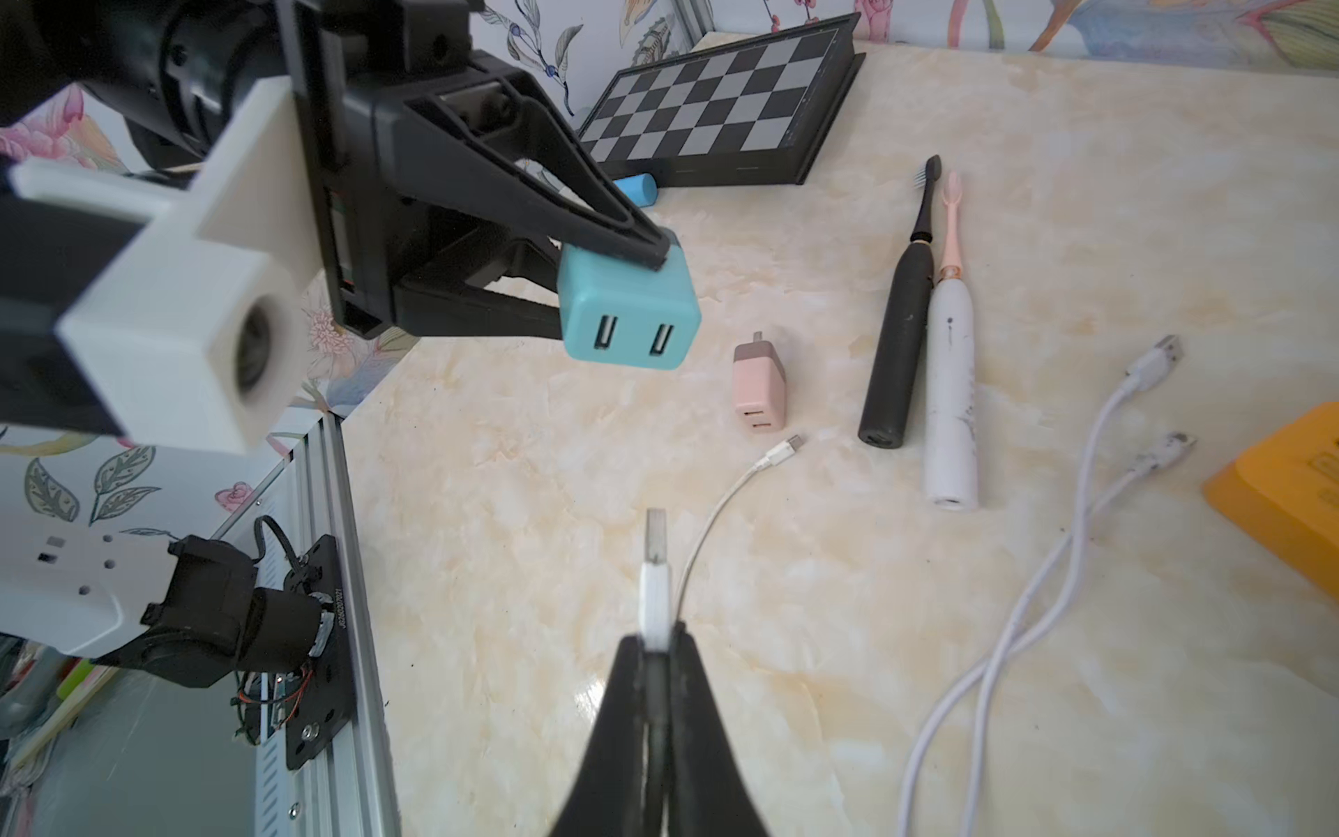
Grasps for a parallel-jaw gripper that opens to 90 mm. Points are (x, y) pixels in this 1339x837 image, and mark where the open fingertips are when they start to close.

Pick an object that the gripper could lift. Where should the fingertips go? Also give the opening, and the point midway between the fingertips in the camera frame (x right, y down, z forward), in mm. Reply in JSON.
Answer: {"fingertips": [[1108, 358], [1170, 400]], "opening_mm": 31, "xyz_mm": [247, -11, 238]}

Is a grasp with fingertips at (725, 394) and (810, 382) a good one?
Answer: Yes

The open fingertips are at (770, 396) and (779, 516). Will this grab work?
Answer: No

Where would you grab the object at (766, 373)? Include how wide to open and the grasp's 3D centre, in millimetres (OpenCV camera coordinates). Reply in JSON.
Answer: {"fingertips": [[716, 405], [821, 385]], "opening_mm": 74, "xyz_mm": [78, -4, 326]}

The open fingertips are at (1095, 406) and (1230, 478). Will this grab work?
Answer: No

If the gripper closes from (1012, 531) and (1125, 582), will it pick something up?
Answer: Yes

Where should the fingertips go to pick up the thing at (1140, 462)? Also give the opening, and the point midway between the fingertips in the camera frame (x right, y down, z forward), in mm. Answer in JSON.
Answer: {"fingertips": [[1034, 518], [1118, 563]], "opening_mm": 33, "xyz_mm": [198, 60, 220]}

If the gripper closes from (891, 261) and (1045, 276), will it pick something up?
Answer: No

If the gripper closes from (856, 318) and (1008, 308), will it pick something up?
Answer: Yes

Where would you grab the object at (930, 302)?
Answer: [[870, 313], [992, 302]]

